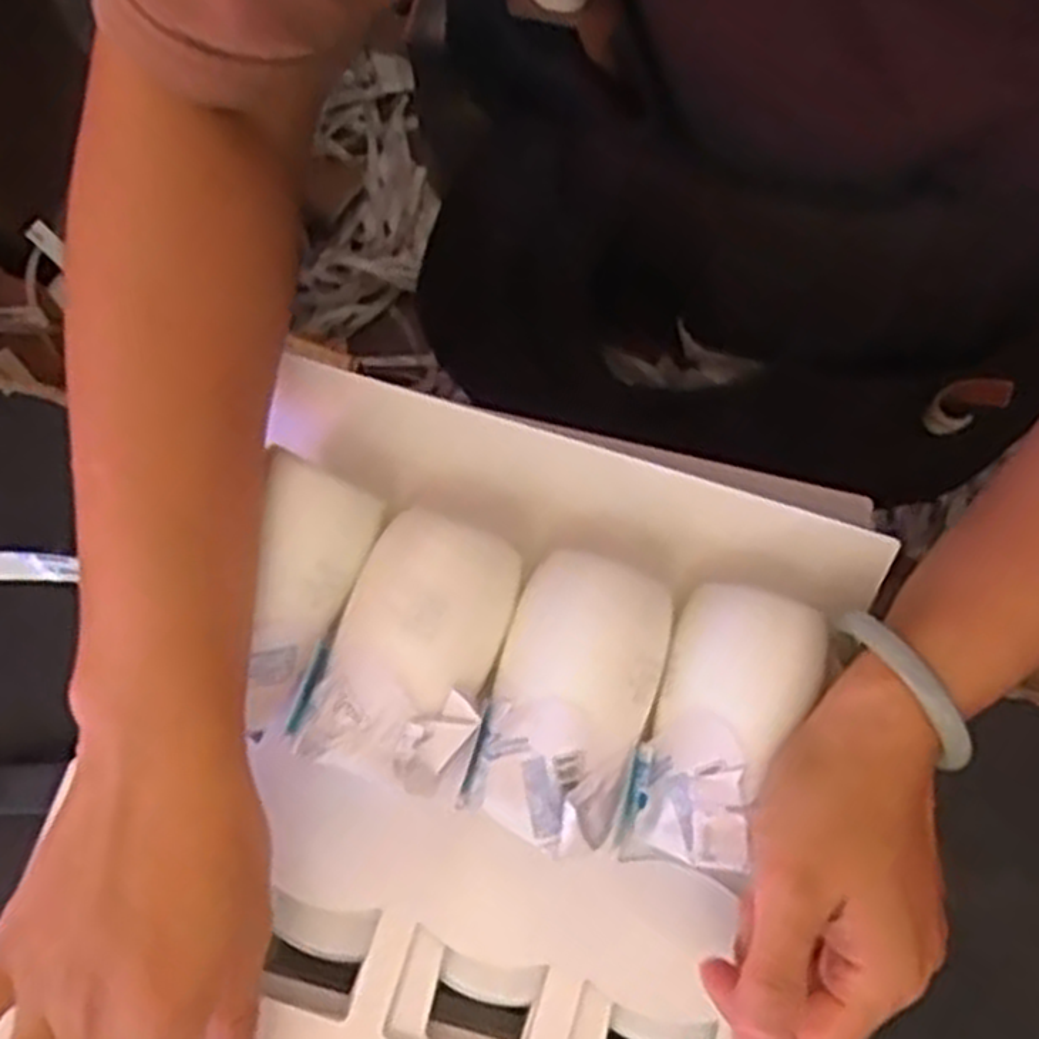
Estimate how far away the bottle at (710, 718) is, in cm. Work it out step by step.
Edge pixels: (767, 591), (683, 865)
Actual span ≈ 10.4 cm
Apparent span = sqrt((767 - 683)^2 + (865 - 591)^2) = 287 px
Focal length ≈ 1090 px
Depth = focal length * actual span / apparent span = 1090 * 10.4 / 287 = 39.5 cm
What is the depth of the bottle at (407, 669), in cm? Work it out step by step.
Edge pixels: (463, 525), (370, 778)
Actual span ≈ 9.9 cm
Apparent span = sqrt((463 - 370)^2 + (778 - 525)^2) = 270 px
Depth = focal length * actual span / apparent span = 1090 * 9.9 / 270 = 40.0 cm
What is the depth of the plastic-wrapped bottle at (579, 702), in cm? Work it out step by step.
Edge pixels: (614, 562), (527, 842)
Actual span ≈ 10.6 cm
Apparent span = sqrt((614 - 527)^2 + (842 - 562)^2) = 293 px
Depth = focal length * actual span / apparent span = 1090 * 10.6 / 293 = 39.4 cm
